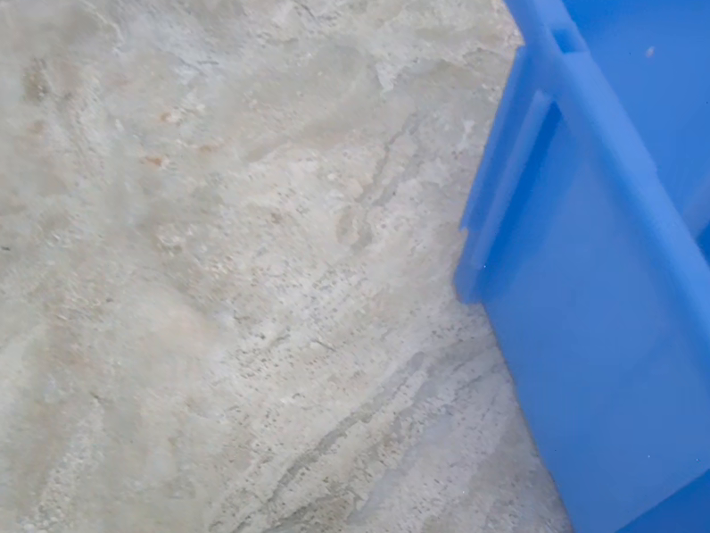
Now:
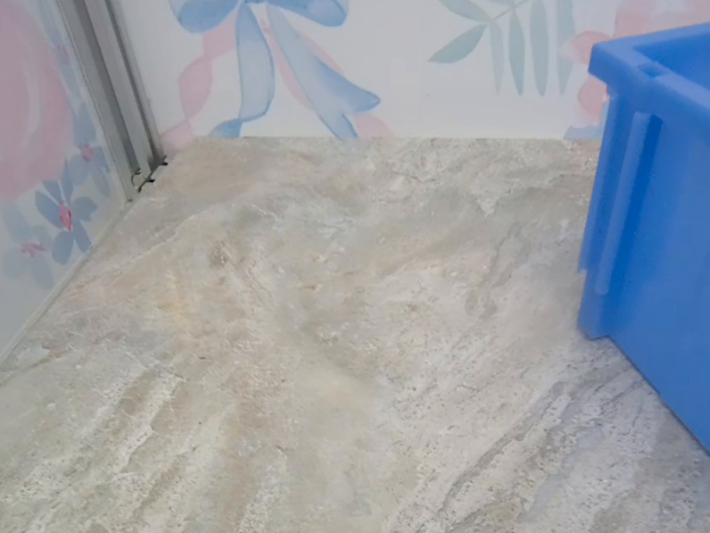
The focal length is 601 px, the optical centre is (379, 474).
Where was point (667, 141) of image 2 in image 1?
[562, 137]
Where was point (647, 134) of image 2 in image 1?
[545, 119]
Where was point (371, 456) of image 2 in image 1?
[201, 423]
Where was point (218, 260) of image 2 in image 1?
[34, 90]
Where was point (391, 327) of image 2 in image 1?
[245, 243]
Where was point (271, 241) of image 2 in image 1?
[107, 74]
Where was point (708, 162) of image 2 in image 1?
[597, 186]
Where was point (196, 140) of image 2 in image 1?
out of view
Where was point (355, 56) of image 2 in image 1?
out of view
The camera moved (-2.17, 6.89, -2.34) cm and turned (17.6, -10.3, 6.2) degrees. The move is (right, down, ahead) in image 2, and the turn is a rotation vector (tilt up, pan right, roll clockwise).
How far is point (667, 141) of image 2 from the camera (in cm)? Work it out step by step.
Match in image 1: (562, 137)
Lens distortion: small, but non-square pixels can throw off triangulation
Estimated depth ≈ 22.6 cm
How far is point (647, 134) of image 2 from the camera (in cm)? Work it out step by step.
Match in image 1: (545, 119)
Lens distortion: small, but non-square pixels can throw off triangulation
Estimated depth ≈ 22.8 cm
